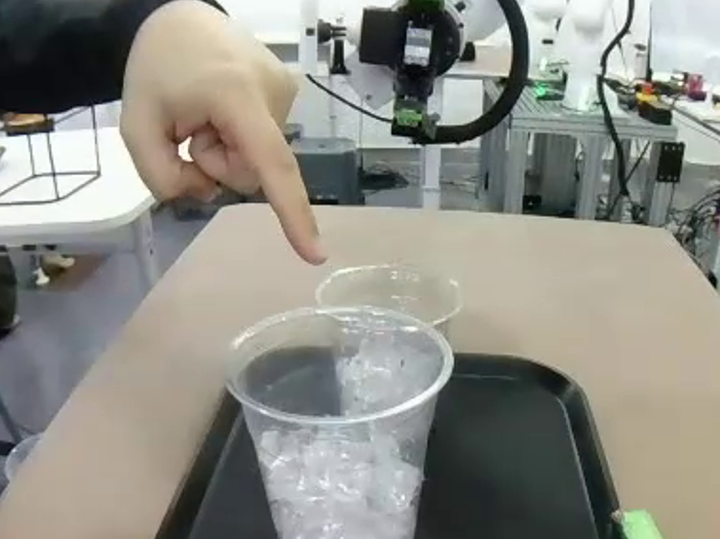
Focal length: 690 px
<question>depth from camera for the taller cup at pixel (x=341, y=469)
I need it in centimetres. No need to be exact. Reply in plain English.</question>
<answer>Seen from the camera, the taller cup at pixel (x=341, y=469) lies at a depth of 25 centimetres.</answer>
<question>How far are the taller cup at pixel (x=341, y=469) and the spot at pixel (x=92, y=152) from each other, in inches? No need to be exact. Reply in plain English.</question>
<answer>Between the taller cup at pixel (x=341, y=469) and the spot at pixel (x=92, y=152), the distance is 42 inches.</answer>
